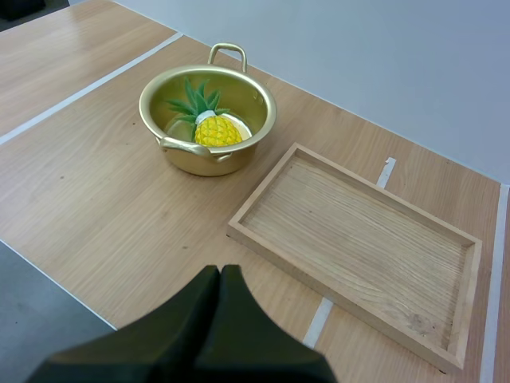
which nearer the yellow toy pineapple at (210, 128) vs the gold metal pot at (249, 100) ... yellow toy pineapple
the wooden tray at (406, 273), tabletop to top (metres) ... 0.025
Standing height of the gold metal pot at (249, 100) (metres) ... 0.094
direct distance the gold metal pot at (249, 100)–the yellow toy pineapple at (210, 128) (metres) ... 0.094
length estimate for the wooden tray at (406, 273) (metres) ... 0.264
